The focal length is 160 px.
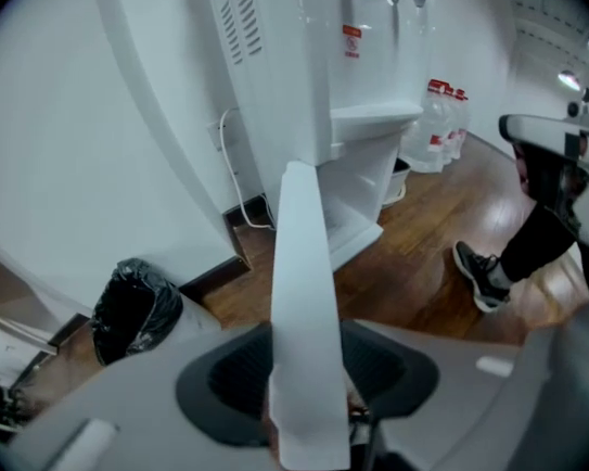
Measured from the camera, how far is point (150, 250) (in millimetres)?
312

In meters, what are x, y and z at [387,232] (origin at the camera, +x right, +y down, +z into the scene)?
(0.354, -0.013, 0.571)

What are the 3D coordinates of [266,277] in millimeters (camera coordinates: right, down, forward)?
(-94, 139, 527)

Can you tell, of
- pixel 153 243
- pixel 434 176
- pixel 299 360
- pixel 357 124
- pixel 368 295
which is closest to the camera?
pixel 299 360

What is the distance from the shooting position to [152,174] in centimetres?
23.3

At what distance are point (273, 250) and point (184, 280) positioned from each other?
0.314m

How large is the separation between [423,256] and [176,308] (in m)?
0.734

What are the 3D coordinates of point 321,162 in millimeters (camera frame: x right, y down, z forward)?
(34, -94, 198)

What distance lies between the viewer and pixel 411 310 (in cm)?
39.1

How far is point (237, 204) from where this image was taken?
2.060ft

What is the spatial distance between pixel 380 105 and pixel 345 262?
1.333ft

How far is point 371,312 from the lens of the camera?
41.3 centimetres

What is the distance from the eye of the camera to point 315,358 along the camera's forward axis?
96 millimetres

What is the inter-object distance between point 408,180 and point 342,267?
0.651 meters

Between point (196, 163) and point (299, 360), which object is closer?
point (299, 360)

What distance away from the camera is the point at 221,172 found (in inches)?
20.27

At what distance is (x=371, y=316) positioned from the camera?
1.328ft

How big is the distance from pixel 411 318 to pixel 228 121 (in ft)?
2.609

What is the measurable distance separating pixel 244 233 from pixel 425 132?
1030mm

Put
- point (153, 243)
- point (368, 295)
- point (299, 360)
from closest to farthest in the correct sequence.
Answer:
point (299, 360)
point (153, 243)
point (368, 295)

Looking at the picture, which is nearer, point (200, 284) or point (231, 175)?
point (200, 284)

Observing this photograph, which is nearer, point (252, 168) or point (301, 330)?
point (301, 330)

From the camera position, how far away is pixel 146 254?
1.025 ft
